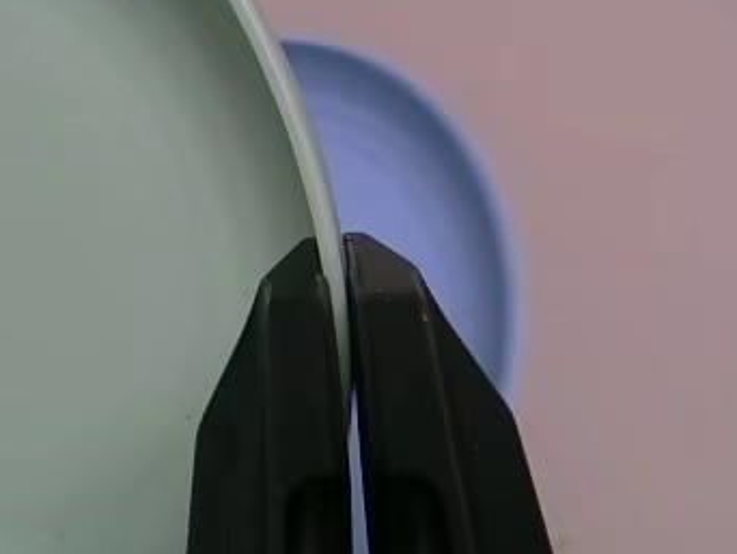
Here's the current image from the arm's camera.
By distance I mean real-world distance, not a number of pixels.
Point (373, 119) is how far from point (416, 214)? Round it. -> 3 cm
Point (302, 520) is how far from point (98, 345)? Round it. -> 8 cm
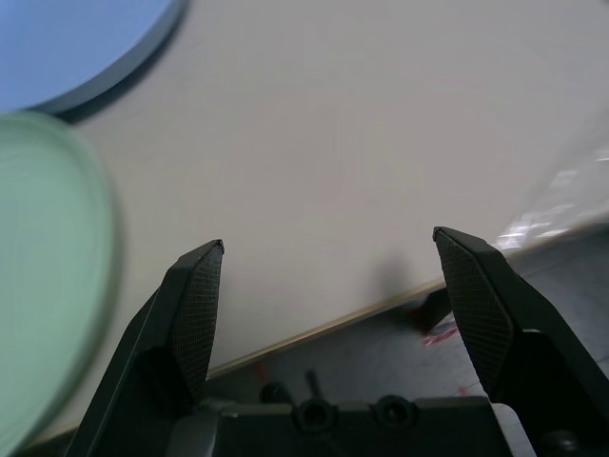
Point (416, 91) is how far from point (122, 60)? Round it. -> 17 cm
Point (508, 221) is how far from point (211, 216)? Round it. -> 15 cm
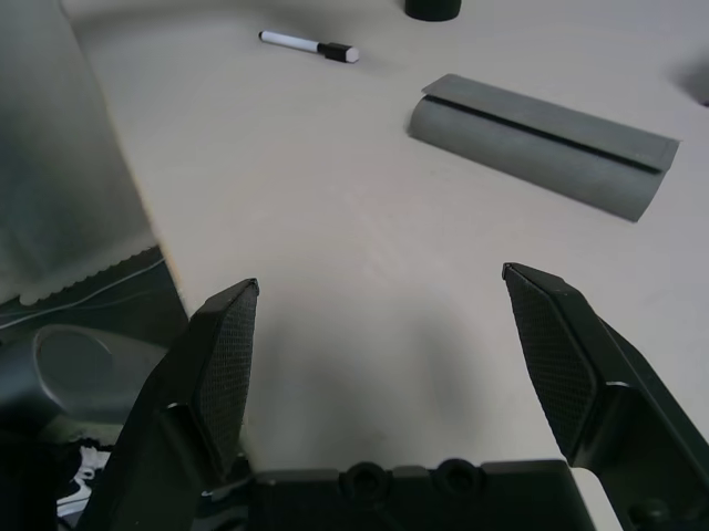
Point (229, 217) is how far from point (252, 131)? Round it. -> 10 cm
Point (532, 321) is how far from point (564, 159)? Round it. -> 19 cm
